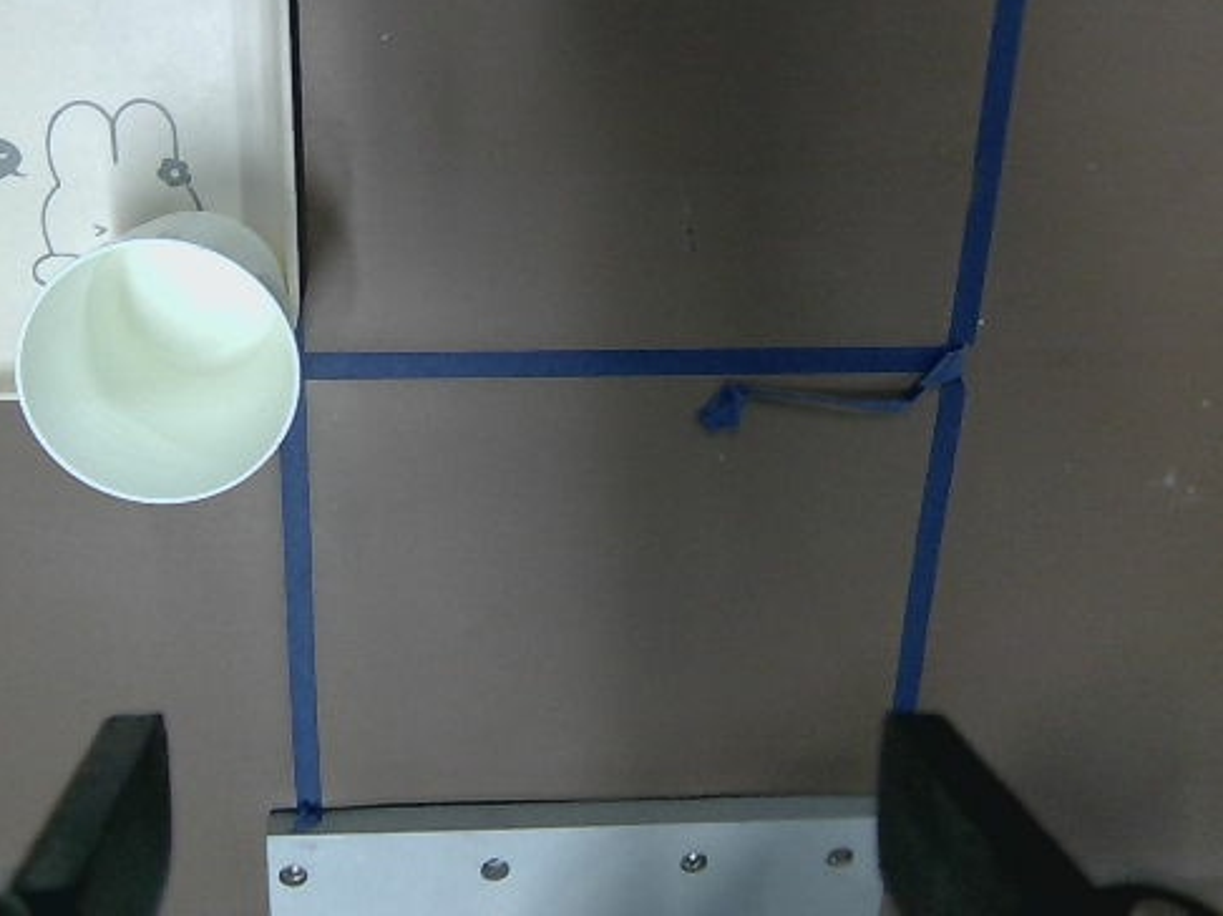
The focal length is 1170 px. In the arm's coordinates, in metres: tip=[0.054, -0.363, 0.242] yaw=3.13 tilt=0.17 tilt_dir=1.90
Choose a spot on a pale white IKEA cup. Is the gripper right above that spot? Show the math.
Pale white IKEA cup: pixel (162, 373)
Spot straight below the gripper: (441, 289)
Offset right in the image ≈ -0.097 m
Offset up in the image ≈ -0.023 m
Image right, in the arm's axes = (cos(yaw), sin(yaw)) = (cos(3.13), sin(3.13)) = (-1.000, 0.012)
Image up, in the arm's axes = (-sin(yaw), cos(yaw)) = (-0.012, -1.000)
Move = offset right · image right + offset up · image up = -0.097 · (-1.000, 0.012) + (-0.023) · (-0.012, -1.000) = (0.097, 0.022) m
New position = tip + move = (0.054, -0.363) + (0.097, 0.022) = (0.151, -0.341) m
Length of the move = √(0.097² + 0.022²) = 0.099 m
Lined up (within 0.02 m)? 0.099 ≥ 0.02, so no
